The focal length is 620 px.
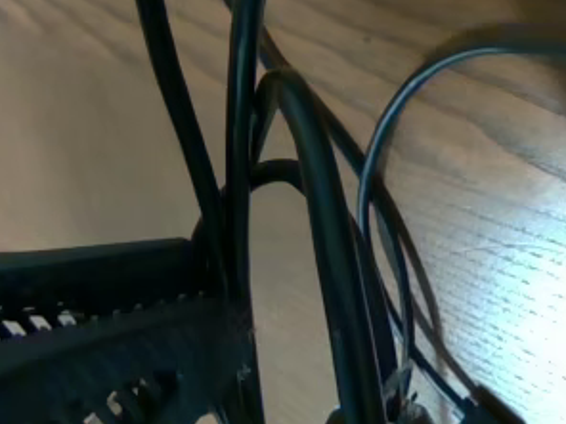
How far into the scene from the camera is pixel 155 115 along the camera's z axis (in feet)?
1.050

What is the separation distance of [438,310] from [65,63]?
0.847 ft

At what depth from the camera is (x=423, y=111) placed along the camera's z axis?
20.6 centimetres

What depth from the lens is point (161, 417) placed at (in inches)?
4.62

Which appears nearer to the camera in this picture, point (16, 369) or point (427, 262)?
point (16, 369)

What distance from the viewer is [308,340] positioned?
0.282m

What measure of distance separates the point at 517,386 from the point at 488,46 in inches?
4.56

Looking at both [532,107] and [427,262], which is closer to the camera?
[532,107]

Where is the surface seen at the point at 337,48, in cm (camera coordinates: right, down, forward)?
(2.0, -5.9, 22.6)

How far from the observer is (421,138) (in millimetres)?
209

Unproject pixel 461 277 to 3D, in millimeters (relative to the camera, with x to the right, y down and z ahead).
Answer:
(63, 23, 212)

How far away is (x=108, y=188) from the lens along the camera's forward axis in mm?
374

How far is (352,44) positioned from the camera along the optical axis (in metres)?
0.220

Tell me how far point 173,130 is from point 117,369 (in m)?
0.213

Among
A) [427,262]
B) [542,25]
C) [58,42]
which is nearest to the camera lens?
[542,25]

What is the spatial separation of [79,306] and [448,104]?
127 millimetres

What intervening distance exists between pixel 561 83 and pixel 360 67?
73 mm

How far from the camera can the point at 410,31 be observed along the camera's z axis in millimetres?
202

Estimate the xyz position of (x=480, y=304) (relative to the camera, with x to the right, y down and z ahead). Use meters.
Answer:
(0.069, 0.032, 0.209)

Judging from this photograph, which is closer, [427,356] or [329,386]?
[427,356]

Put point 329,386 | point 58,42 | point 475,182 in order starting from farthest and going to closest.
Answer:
1. point 58,42
2. point 329,386
3. point 475,182

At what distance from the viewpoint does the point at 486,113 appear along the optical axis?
18.9 cm

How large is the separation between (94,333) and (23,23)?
1.076 feet
